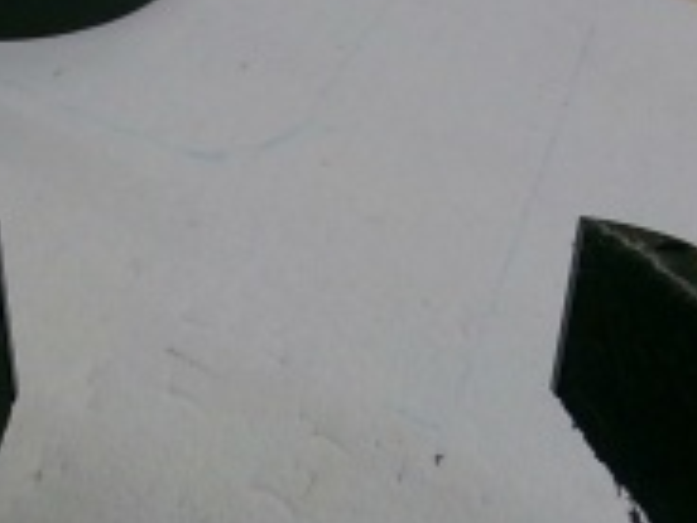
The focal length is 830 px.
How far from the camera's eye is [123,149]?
232 mm

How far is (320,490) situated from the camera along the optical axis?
17.1 centimetres

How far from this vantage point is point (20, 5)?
24.9cm

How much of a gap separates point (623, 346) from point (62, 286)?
13.5 cm

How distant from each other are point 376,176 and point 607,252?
0.14 m

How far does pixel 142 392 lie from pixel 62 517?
34 millimetres

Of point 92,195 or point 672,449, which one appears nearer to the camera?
point 672,449

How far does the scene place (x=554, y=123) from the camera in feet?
0.93

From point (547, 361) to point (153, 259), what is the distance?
3.97 inches

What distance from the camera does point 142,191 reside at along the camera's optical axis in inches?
8.72

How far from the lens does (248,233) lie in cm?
21.9

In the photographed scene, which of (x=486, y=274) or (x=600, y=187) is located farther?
(x=600, y=187)

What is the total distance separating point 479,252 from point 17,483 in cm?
13.5

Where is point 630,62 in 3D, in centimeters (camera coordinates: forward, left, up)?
(31.9, -9.9, 7.1)

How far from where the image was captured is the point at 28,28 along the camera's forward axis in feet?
0.84

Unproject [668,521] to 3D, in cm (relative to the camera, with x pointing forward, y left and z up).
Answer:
(9.5, -3.5, -2.9)

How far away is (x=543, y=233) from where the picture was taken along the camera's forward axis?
24.4 cm

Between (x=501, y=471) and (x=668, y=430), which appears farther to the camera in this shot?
(x=501, y=471)

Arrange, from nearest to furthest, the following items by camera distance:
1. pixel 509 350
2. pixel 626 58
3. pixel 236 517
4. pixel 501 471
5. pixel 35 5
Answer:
pixel 236 517 → pixel 501 471 → pixel 509 350 → pixel 35 5 → pixel 626 58

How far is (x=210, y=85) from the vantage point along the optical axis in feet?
0.85

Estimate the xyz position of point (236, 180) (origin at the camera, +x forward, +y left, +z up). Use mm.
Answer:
(233, 32, 23)

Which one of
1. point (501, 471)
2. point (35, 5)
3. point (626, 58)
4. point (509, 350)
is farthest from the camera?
point (626, 58)

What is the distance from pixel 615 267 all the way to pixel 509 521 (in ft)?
0.30
